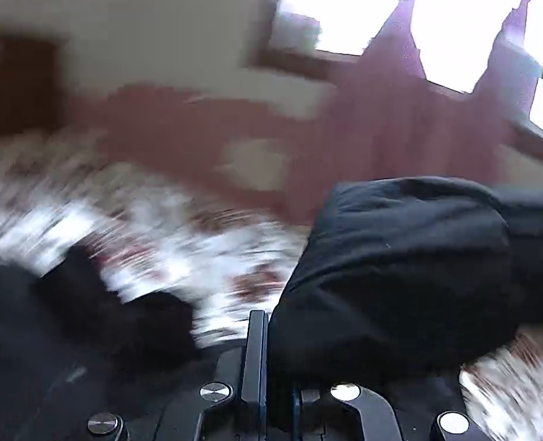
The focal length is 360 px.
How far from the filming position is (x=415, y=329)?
97 mm

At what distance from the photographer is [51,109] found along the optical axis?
128.3cm

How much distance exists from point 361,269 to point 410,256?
0.015m

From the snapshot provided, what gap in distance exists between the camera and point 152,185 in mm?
946

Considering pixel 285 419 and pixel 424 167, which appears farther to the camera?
pixel 424 167

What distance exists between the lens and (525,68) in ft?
2.815

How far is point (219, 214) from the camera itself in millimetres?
874

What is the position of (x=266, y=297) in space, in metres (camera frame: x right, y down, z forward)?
(-0.009, 0.132, 0.616)

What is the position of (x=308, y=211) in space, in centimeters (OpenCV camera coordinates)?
(11.2, -2.8, 107.4)

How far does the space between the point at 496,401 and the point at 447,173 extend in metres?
0.661

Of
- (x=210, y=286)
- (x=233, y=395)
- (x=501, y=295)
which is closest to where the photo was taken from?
(x=233, y=395)

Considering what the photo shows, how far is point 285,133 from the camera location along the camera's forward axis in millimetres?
1094

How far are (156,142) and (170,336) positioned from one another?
0.997 metres

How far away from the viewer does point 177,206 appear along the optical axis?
2.880ft

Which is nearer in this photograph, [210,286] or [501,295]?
[501,295]

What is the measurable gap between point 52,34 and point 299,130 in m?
1.141

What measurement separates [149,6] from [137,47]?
0.546 feet

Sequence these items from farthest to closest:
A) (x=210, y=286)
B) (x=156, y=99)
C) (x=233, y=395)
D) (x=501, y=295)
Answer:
(x=156, y=99) > (x=210, y=286) > (x=501, y=295) > (x=233, y=395)

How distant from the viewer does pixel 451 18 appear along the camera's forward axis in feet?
3.004

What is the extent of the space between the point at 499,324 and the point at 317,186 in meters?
0.968

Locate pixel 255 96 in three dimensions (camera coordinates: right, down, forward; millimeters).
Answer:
(-49, -391, 1097)

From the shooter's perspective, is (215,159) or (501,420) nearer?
(501,420)

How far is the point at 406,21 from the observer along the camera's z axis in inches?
35.35
